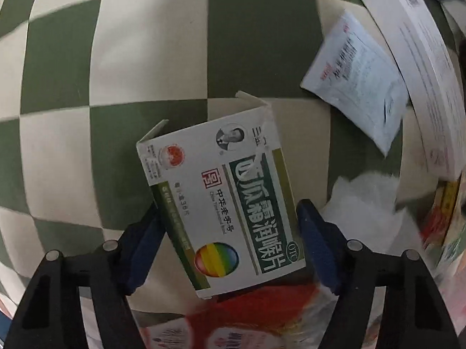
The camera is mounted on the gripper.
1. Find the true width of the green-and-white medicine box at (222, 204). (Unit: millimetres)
It's about 62 mm across.
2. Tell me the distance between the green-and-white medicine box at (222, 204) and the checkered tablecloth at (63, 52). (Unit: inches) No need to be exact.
Close to 6 in.
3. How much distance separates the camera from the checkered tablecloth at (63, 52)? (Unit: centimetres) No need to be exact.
About 10 cm.
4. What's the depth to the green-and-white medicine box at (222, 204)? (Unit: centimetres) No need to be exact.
It's roughly 10 cm from the lens.
